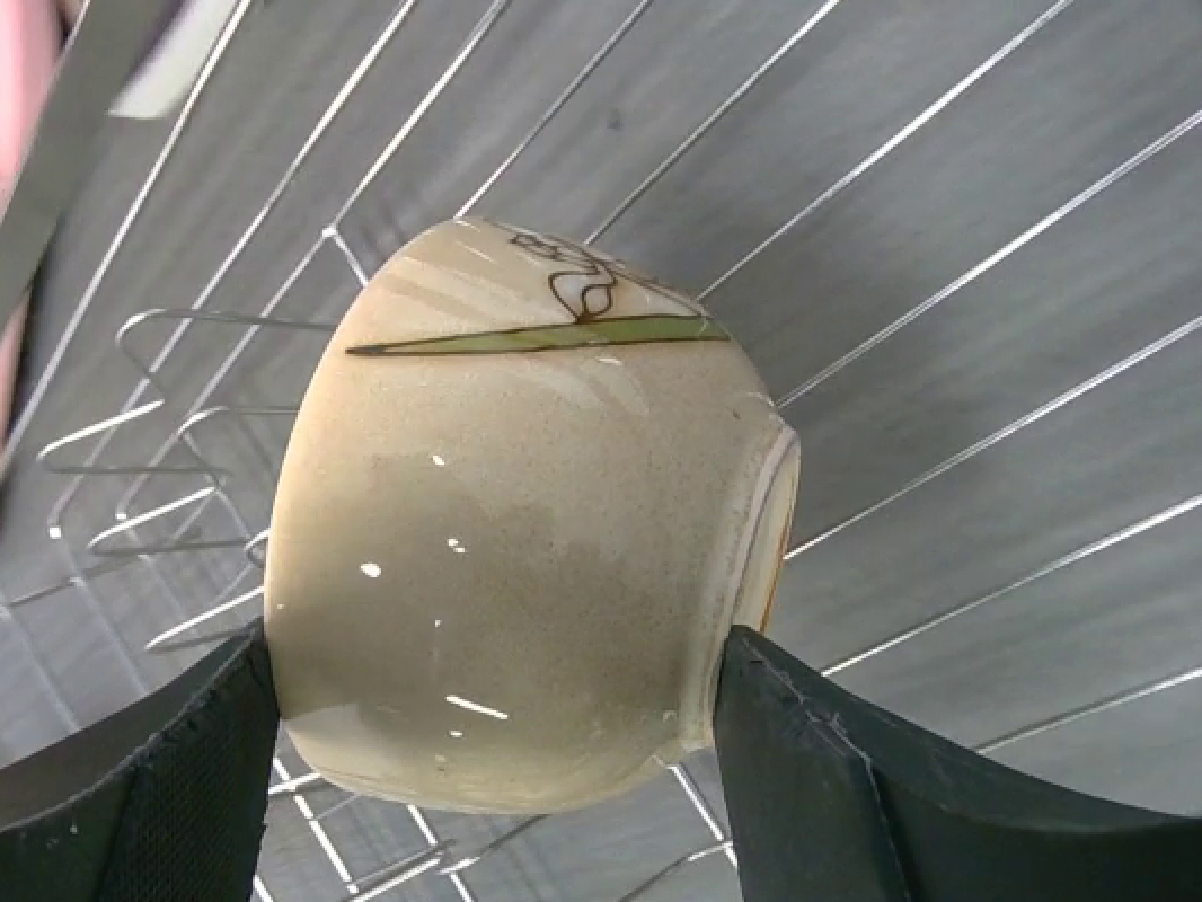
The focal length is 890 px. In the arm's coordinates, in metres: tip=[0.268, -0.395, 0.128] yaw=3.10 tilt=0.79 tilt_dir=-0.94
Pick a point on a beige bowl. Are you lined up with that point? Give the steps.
Beige bowl: at (537, 476)
Going straight down, the gripper lands at: (507, 645)
Offset right in the picture ~ 0.013 m
Offset up in the picture ~ 0.033 m
Picture right, in the arm's axes = (cos(yaw), sin(yaw)) = (cos(3.10), sin(3.10)) = (-0.999, 0.042)
Picture up, in the arm's axes = (-sin(yaw), cos(yaw)) = (-0.042, -0.999)
Move = offset right * picture right + offset up * picture up = 0.013 * (-0.999, 0.042) + 0.033 * (-0.042, -0.999) = (-0.014, -0.032) m
Goal = tip + move = (0.268, -0.395) + (-0.014, -0.032) = (0.254, -0.427) m
Length of the move = sqrt((-0.014)**2 + (-0.032)**2) = 0.035 m
Lined up (within 0.02 m)? 0.035 >= 0.02, so no
